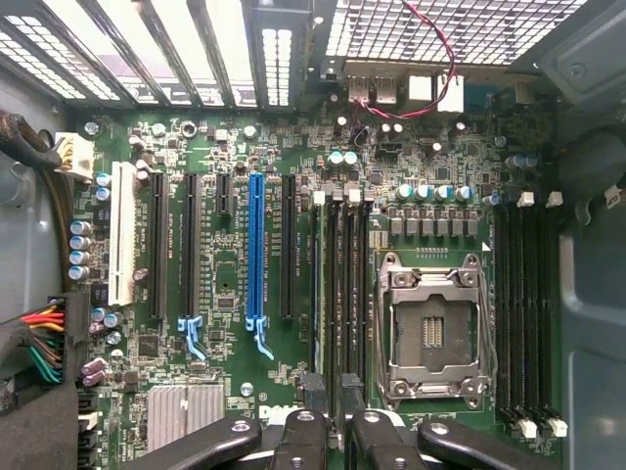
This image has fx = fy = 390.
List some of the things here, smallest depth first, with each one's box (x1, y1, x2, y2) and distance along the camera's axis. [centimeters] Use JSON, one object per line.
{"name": "multicolored wire bundle", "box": [21, 302, 65, 384], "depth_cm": 20.7}
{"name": "white power connector", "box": [55, 132, 95, 183], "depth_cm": 22.7}
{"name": "silver heatsink", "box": [148, 385, 225, 451], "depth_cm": 23.7}
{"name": "green motherboard", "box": [74, 103, 561, 469], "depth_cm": 25.3}

